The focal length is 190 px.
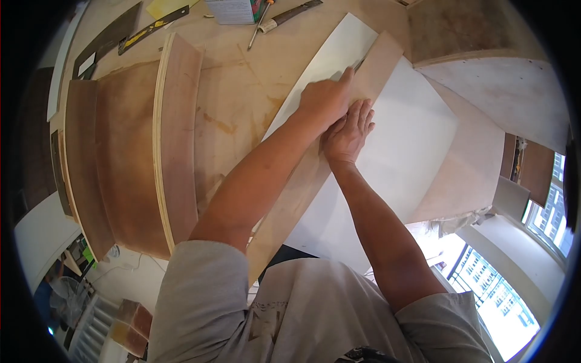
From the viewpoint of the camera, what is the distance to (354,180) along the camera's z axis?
0.336 m

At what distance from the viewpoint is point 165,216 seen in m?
0.280

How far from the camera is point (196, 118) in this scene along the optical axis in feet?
1.208

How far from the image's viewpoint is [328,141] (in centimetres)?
38.6

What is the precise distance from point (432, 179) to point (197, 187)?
0.688m

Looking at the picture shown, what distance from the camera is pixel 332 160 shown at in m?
0.380

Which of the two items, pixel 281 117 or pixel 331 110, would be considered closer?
pixel 331 110

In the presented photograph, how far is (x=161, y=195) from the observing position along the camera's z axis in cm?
26.8

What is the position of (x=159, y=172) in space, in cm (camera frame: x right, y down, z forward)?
(-23.0, -2.5, 25.3)

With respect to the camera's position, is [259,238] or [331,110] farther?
[259,238]

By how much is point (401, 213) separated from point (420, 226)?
1.522 metres

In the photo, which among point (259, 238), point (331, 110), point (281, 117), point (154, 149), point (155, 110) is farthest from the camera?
point (259, 238)

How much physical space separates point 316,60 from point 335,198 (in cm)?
35.1

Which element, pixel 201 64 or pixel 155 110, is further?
pixel 201 64

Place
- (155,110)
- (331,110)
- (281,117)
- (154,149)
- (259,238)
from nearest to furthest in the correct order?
(155,110) → (154,149) → (331,110) → (281,117) → (259,238)

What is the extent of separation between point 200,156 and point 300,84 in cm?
28.5

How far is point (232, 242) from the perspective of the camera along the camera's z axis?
0.802 feet

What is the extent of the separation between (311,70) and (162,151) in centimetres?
34.2

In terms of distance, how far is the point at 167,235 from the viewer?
29.0 centimetres

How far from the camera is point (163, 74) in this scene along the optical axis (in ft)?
0.651

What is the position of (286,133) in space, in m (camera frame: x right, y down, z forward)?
(-0.014, -0.084, 0.286)

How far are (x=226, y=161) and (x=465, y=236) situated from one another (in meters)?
2.707

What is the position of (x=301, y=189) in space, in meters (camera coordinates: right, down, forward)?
(0.016, 0.007, 0.436)
